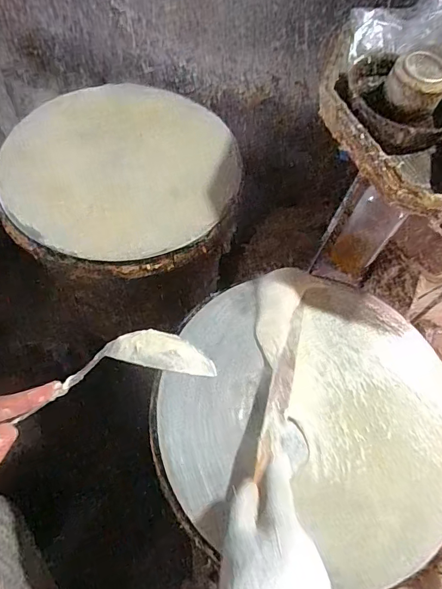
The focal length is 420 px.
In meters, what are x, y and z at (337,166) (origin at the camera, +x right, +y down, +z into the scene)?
(0.249, -0.275, 0.908)

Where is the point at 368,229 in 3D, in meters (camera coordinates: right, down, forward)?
(0.250, -0.109, 0.720)

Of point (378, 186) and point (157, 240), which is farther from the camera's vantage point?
point (157, 240)

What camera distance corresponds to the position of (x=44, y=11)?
2.843 ft

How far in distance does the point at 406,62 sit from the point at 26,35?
82.6cm

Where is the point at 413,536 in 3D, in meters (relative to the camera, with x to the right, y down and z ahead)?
(0.211, 0.266, 0.469)

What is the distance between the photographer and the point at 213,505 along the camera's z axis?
46.7cm

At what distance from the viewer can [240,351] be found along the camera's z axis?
1.822 feet

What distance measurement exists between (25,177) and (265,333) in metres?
0.457

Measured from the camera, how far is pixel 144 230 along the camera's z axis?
63.2cm

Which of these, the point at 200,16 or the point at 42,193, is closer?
the point at 42,193

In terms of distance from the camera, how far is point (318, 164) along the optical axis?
3.056 feet

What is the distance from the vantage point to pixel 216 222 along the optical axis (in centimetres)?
65.3

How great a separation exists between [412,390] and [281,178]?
0.602 metres

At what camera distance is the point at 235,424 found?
1.677 feet

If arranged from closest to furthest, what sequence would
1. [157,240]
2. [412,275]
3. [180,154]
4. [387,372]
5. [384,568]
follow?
[384,568] < [387,372] < [157,240] < [180,154] < [412,275]

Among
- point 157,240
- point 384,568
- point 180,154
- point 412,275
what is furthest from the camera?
point 412,275

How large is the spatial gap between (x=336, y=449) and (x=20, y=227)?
1.770ft

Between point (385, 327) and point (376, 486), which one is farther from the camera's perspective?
point (385, 327)

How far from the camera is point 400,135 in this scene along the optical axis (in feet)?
1.585

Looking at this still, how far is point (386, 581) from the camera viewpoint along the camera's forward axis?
448mm

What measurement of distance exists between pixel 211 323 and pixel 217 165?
279 millimetres

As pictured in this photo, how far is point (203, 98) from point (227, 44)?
12.8 cm
